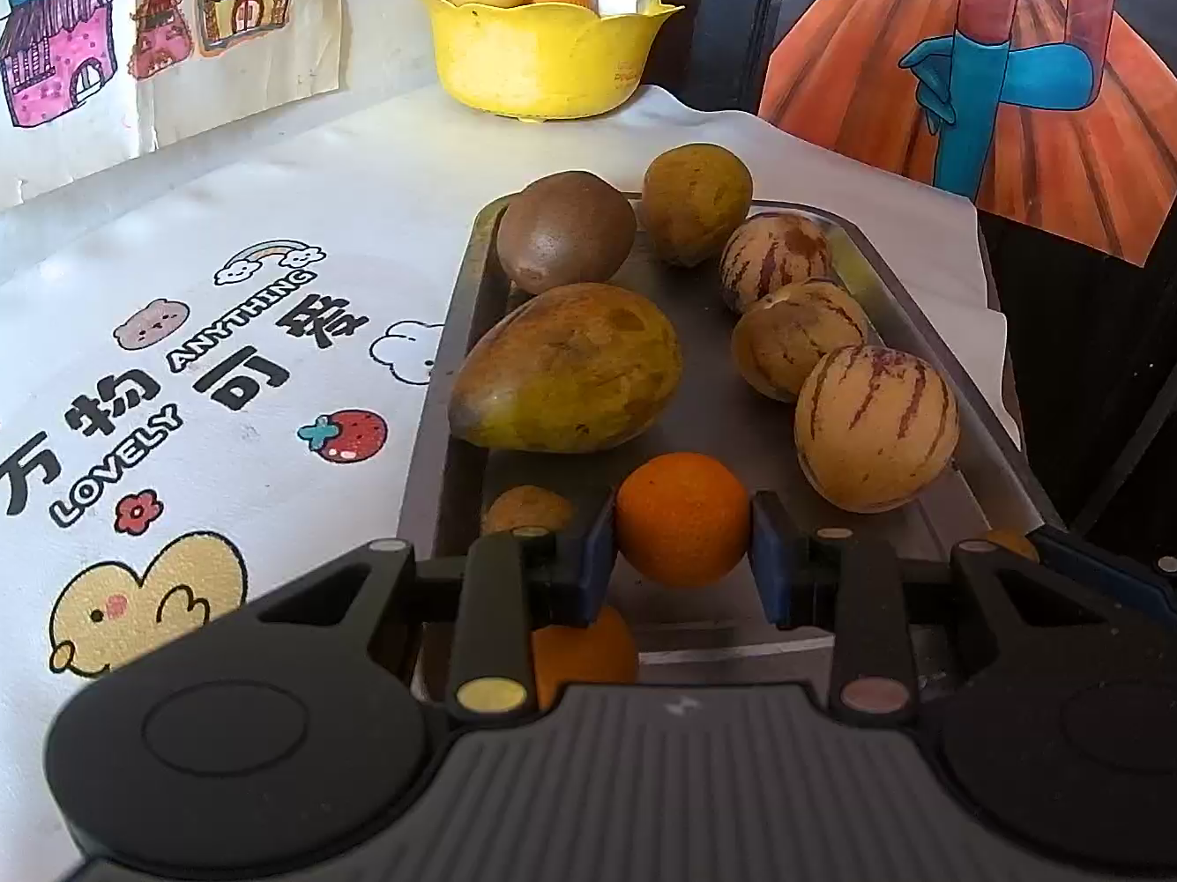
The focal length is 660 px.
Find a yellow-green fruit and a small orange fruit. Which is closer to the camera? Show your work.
Yellow-green fruit: pixel (581, 366), depth: about 17.9 cm
Small orange fruit: pixel (684, 509), depth: about 13.4 cm
Compare the depths: 13.4 < 17.9
Closer to the camera: small orange fruit
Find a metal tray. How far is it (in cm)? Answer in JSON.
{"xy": [713, 633], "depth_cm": 16.2}
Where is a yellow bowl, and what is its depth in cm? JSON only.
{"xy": [537, 60], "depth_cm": 41.8}
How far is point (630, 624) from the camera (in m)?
0.161
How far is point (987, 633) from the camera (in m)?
0.069
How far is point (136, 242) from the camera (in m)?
0.257
